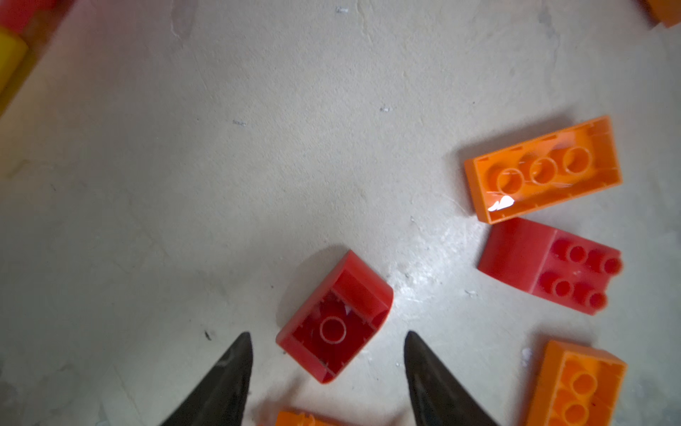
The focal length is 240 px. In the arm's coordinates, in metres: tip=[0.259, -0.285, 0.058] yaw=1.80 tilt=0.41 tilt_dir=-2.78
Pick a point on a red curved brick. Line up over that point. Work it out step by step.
Red curved brick: pixel (333, 317)
Spot straight below the gripper: (332, 312)
Offset right in the image ≈ 0.001 m
Offset up in the image ≈ -0.001 m
Image right, in the arm's axes = (cos(yaw), sin(yaw)) = (cos(1.80), sin(1.80)) = (-0.227, 0.974)
Image up, in the arm's axes = (-sin(yaw), cos(yaw)) = (-0.974, -0.227)
Move = offset right · image right + offset up · image up = 0.001 · (-0.227, 0.974) + (-0.001) · (-0.974, -0.227) = (0.001, 0.001) m
Goal = tip + move = (0.259, -0.285) + (0.001, 0.001) = (0.260, -0.284) m
Length of the move = √(0.001² + 0.001²) = 0.001 m
Lined up already (within 0.02 m)? 0.001 < 0.02, so yes
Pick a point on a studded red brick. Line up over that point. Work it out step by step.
Studded red brick: pixel (549, 265)
Spot straight below the gripper: (332, 312)
Offset right in the image ≈ 0.104 m
Offset up in the image ≈ 0.022 m
Image right, in the arm's axes = (cos(yaw), sin(yaw)) = (cos(1.80), sin(1.80)) = (-0.227, 0.974)
Image up, in the arm's axes = (-sin(yaw), cos(yaw)) = (-0.974, -0.227)
Move = offset right · image right + offset up · image up = 0.104 · (-0.227, 0.974) + 0.022 · (-0.974, -0.227) = (-0.045, 0.096) m
Goal = tip + move = (0.259, -0.285) + (-0.045, 0.096) = (0.214, -0.189) m
Length of the move = √((-0.045)² + 0.096²) = 0.106 m
Lined up already (within 0.02 m)? 0.106 ≥ 0.02, so no
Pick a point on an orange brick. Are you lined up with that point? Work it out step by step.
Orange brick: pixel (542, 169)
Spot straight below the gripper: (332, 312)
Offset right in the image ≈ 0.104 m
Offset up in the image ≈ 0.066 m
Image right, in the arm's axes = (cos(yaw), sin(yaw)) = (cos(1.80), sin(1.80)) = (-0.227, 0.974)
Image up, in the arm's axes = (-sin(yaw), cos(yaw)) = (-0.974, -0.227)
Move = offset right · image right + offset up · image up = 0.104 · (-0.227, 0.974) + 0.066 · (-0.974, -0.227) = (-0.088, 0.086) m
Goal = tip + move = (0.259, -0.285) + (-0.088, 0.086) = (0.171, -0.199) m
Length of the move = √((-0.088)² + 0.086²) = 0.123 m
Lined up (within 0.02 m)? 0.123 ≥ 0.02, so no
